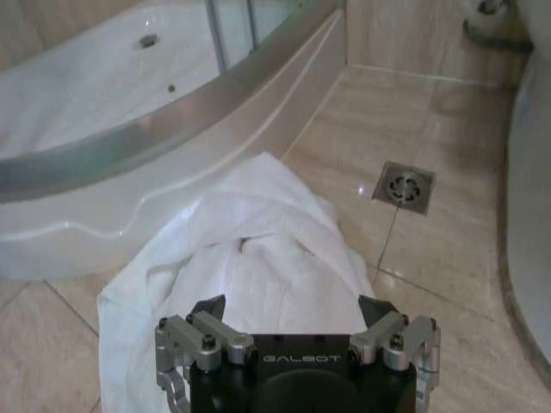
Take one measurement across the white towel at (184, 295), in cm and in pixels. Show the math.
Actual span: about 40.6 cm
Edges: (100, 330), (338, 231)
Apparent span = sqrt((338 - 100)^2 + (330 - 231)^2) = 258 px
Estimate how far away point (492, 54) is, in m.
0.694
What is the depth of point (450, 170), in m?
0.581
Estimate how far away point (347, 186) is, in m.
0.601
